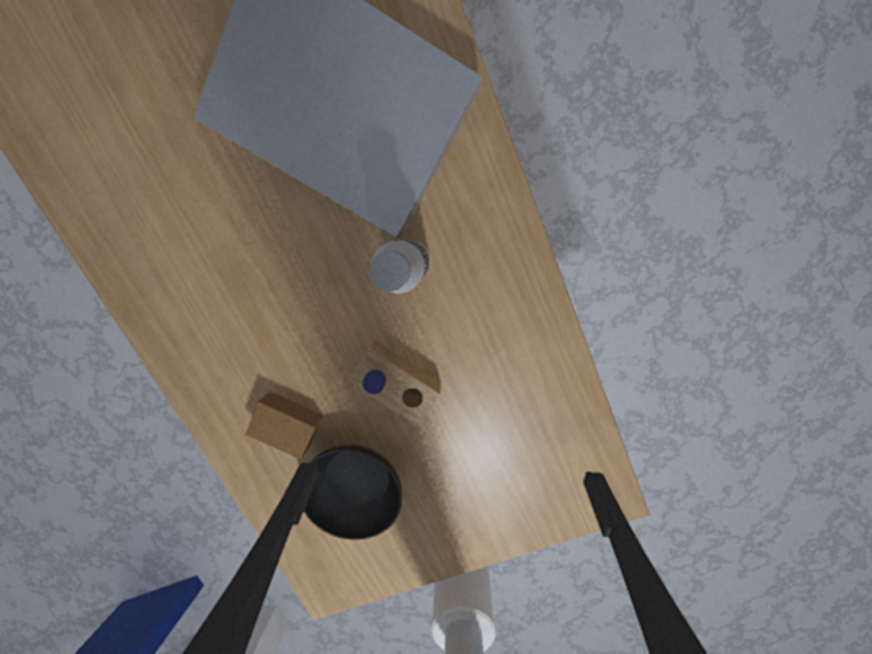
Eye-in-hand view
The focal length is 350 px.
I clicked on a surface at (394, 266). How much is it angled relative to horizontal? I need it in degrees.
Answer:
Roughly 0°
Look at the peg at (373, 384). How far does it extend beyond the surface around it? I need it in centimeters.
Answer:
Roughly 1 cm
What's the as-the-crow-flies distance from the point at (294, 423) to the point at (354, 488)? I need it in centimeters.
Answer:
Roughly 12 cm
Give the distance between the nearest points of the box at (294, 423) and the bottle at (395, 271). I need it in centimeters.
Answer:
Roughly 20 cm
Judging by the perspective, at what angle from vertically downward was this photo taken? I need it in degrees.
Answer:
Roughly 14°
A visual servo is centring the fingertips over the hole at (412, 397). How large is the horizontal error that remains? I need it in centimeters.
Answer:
Roughly 12 cm
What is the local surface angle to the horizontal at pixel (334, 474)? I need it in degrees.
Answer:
Roughly 0°
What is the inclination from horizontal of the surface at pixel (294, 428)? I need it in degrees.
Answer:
Roughly 1°
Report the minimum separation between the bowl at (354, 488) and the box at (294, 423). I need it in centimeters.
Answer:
Roughly 1 cm
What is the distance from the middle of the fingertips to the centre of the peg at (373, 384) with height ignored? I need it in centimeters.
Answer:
Roughly 13 cm
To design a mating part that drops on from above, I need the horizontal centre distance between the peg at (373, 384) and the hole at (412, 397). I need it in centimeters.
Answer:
Roughly 5 cm
